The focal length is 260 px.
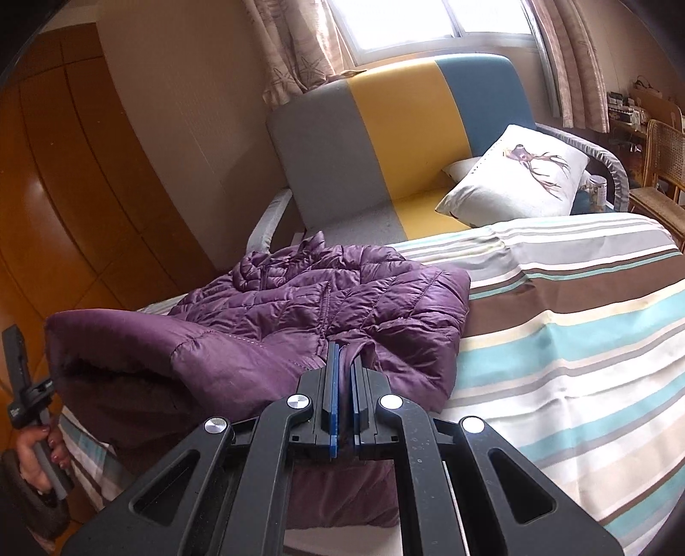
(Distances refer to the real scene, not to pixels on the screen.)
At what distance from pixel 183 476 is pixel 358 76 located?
115.0cm

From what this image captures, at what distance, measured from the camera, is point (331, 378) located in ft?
0.304

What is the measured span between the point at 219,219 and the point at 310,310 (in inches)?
59.69

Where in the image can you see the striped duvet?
(569, 342)

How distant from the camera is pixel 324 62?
2.695ft

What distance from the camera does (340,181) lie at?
0.977 meters

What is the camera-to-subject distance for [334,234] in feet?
3.108

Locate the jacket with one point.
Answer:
(342, 299)

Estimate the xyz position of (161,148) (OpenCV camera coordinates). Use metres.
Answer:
(-1.146, -0.860, 1.184)

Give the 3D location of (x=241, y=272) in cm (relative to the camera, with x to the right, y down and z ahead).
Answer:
(-17.9, -2.2, 43.3)

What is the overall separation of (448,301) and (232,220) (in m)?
1.567

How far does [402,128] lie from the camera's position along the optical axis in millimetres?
849

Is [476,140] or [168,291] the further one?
[168,291]

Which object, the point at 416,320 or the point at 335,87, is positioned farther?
the point at 335,87

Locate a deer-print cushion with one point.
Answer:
(518,180)

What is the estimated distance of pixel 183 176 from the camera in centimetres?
132.5

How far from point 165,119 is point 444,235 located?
1.674m

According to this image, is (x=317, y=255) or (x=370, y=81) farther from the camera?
(x=370, y=81)

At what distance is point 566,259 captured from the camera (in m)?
0.247

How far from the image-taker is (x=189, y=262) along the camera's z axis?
1.526 m
